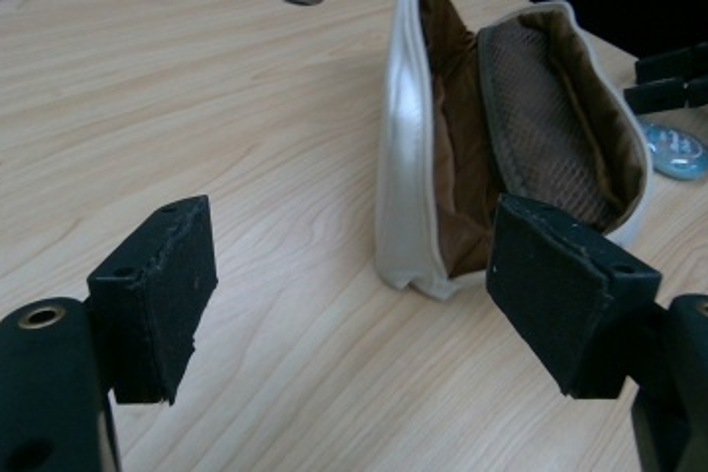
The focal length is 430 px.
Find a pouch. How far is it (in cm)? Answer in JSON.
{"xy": [508, 118], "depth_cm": 23.1}
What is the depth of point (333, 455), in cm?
17.3
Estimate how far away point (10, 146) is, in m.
0.244
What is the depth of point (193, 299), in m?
0.094
